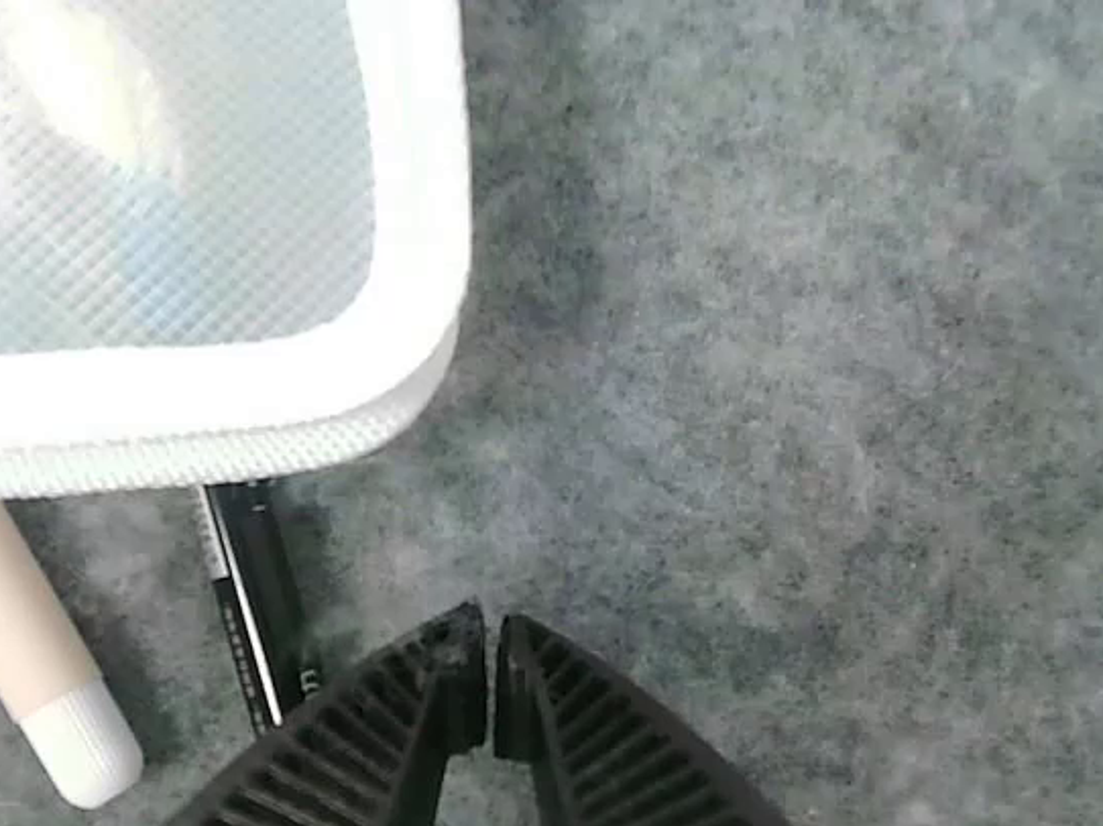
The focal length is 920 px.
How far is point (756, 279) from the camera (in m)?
0.14
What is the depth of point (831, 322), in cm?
14.4
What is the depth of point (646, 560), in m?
0.14
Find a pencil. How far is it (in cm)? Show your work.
Pixel: (261, 601)
Opposite edges: (221, 613), (297, 592)
Size in the image = sqrt((297 - 221)**2 + (613 - 592)**2) = 79 px
Physical size ~ 1.1 cm
Distance = focal length * physical size / size in the image = 920 * 1.1 / 79 = 12.8 cm
